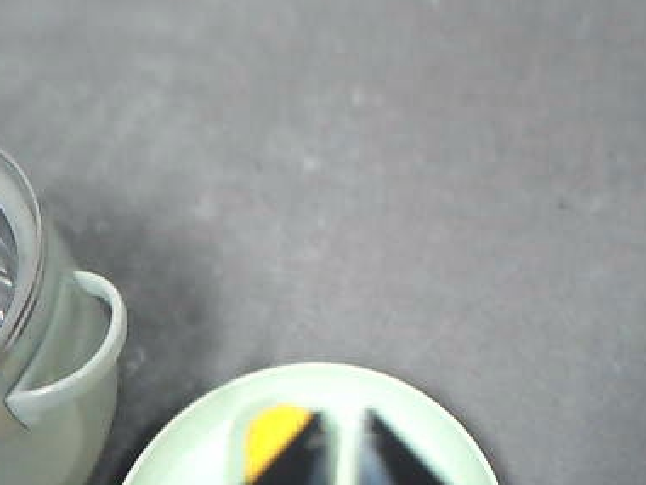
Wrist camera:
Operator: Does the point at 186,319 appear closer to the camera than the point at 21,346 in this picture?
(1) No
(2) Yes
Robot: 1
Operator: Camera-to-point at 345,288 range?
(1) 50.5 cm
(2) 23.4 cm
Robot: 1
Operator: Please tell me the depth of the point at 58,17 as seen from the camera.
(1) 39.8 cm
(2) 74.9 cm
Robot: 2
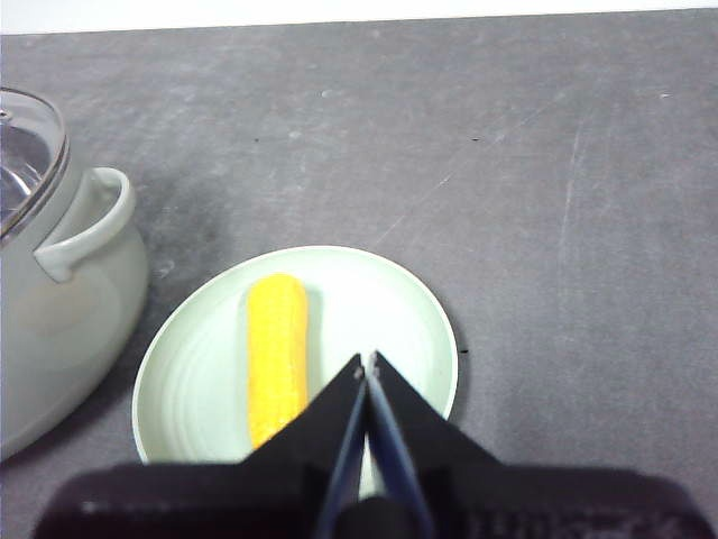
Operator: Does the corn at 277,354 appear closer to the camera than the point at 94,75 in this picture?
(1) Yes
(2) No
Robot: 1
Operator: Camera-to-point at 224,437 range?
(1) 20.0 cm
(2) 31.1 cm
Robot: 2
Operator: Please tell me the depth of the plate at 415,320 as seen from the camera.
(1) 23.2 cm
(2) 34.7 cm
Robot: 2
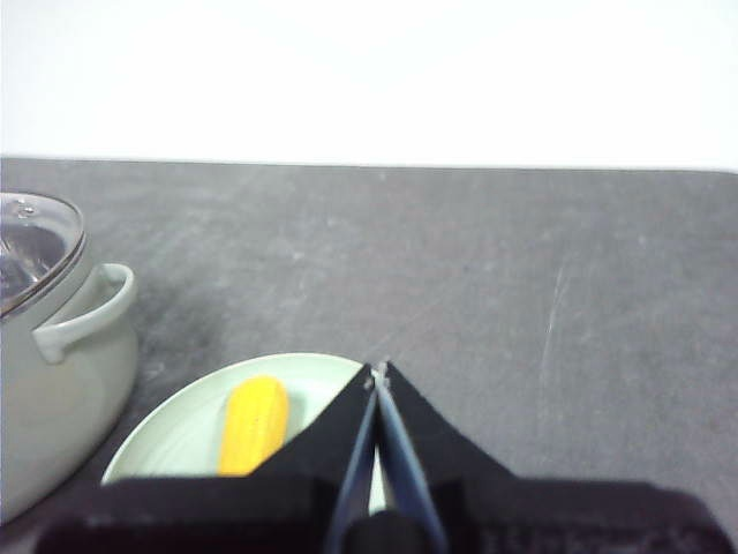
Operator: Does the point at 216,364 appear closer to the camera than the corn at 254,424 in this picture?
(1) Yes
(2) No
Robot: 2
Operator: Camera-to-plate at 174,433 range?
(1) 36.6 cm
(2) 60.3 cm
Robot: 1
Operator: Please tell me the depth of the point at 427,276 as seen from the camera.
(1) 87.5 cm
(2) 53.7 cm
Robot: 2
